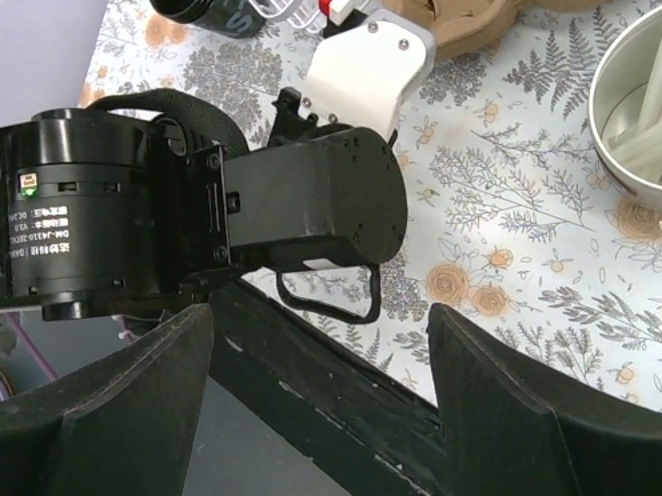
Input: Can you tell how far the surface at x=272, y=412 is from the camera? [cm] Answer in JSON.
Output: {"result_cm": 59.3}
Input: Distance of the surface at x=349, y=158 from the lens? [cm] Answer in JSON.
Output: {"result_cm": 19.7}
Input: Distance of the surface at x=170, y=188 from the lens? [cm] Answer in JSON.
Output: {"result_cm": 21.9}
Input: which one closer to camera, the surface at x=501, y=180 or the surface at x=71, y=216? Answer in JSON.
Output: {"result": "surface at x=71, y=216"}
